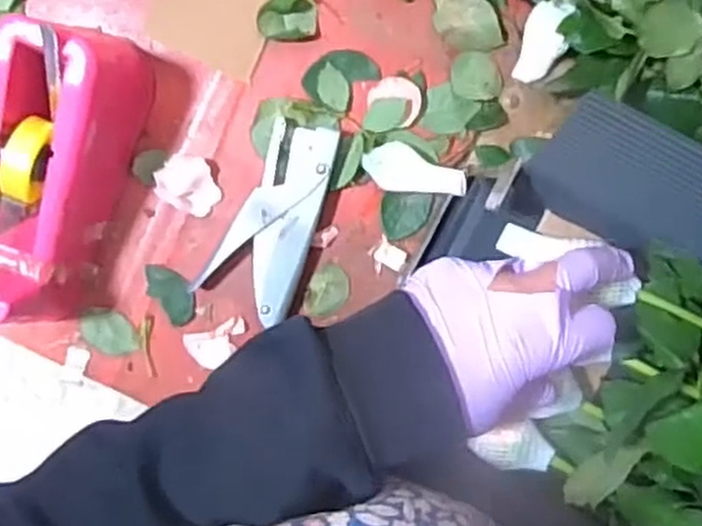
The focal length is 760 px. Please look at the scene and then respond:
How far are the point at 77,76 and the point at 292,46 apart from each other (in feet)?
0.512

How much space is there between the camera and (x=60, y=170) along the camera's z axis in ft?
1.586

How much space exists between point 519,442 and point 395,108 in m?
0.256

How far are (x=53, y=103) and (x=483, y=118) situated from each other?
0.286 m

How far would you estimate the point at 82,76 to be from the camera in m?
0.466

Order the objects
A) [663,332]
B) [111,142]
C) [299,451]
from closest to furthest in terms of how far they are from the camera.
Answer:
[299,451] < [663,332] < [111,142]

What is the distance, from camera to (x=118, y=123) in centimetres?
54.2

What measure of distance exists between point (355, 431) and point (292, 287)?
237 mm

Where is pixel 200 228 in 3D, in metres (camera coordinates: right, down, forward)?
(-0.111, -0.026, 0.569)

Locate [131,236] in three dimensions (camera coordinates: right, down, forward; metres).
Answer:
(-0.163, -0.020, 0.570)

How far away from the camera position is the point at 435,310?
35.7cm

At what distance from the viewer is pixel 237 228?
0.550 m

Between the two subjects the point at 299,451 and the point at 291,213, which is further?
the point at 291,213

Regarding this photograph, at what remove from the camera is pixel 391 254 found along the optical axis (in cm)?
57.1

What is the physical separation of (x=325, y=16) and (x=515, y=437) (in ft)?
1.056

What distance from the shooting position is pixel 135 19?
551 mm

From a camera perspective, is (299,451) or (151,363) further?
(151,363)

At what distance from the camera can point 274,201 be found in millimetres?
546

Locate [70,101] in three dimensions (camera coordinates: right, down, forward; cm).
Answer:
(-17.0, -9.8, 46.7)

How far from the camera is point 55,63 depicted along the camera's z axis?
0.457 m

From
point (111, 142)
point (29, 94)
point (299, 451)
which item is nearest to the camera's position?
point (299, 451)

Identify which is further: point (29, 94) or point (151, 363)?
point (151, 363)

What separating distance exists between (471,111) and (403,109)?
5.0cm
